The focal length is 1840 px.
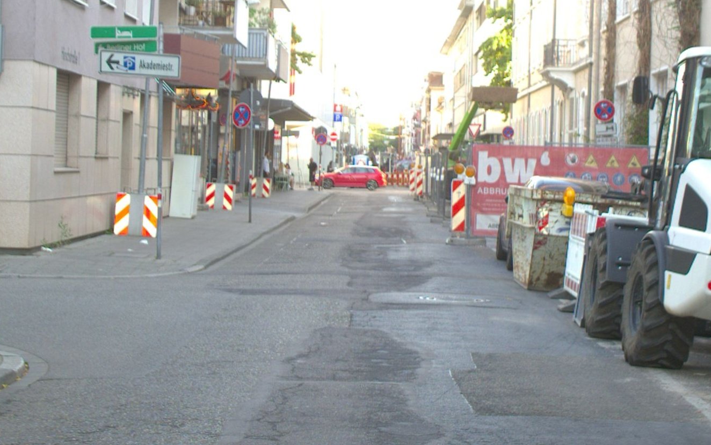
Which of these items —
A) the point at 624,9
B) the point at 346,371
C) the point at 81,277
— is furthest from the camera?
the point at 624,9

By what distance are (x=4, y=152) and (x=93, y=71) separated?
13.4ft

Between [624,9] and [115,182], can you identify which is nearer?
[115,182]

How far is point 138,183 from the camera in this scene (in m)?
36.8

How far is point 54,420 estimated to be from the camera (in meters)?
11.9

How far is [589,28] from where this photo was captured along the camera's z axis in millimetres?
64965

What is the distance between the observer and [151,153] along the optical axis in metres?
37.2

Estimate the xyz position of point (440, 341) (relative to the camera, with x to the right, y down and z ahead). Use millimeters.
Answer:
(791, 1102, 17304)

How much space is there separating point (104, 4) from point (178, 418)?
19.7m

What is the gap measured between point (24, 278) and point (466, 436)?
1474cm

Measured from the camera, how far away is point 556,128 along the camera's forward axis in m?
75.9

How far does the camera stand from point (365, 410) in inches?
490

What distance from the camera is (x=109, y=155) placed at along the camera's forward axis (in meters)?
33.7

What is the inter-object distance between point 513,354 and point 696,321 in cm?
290

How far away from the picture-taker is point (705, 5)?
3865cm

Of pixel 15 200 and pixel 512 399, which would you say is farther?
pixel 15 200

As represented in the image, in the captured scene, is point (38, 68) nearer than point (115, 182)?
Yes

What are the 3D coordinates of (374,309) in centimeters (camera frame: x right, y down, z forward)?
(21, 98, 2075)

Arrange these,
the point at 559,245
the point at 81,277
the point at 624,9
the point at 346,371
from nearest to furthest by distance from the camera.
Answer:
1. the point at 346,371
2. the point at 559,245
3. the point at 81,277
4. the point at 624,9

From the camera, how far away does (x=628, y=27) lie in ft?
175

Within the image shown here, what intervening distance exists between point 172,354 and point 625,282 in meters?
3.97

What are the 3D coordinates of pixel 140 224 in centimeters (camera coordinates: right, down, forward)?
(-400, 4, 3410)

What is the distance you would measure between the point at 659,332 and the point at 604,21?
47.6 metres
